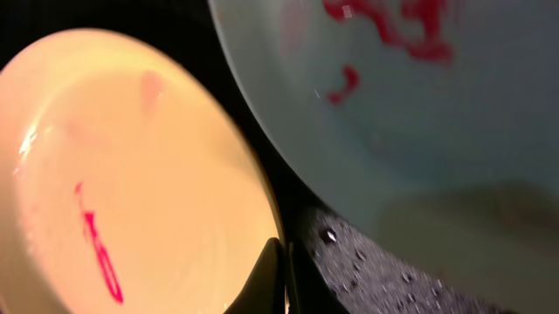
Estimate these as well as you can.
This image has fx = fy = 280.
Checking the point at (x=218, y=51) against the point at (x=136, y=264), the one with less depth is the point at (x=218, y=51).
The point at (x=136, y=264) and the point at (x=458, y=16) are 164 mm apart.
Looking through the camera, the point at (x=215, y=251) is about 123 mm away.
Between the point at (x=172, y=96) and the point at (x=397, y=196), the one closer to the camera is the point at (x=397, y=196).
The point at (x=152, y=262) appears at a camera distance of 137 mm.
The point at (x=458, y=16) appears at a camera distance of 75 mm.
